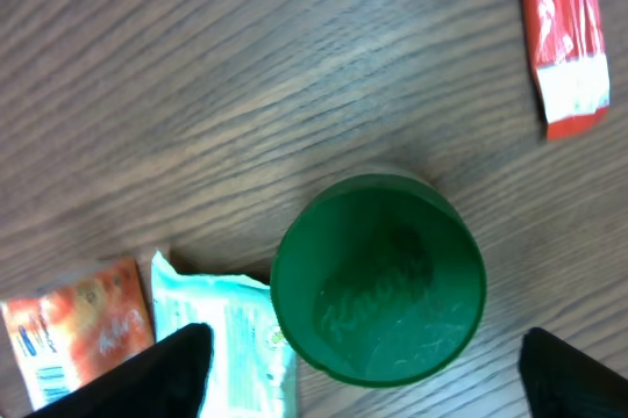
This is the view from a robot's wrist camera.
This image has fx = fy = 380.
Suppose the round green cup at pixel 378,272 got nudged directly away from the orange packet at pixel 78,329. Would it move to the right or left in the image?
right
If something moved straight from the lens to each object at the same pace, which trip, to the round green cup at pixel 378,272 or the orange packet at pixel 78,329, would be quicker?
the round green cup
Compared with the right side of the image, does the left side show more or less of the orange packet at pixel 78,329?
more
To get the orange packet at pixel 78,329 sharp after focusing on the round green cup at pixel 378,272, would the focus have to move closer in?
no
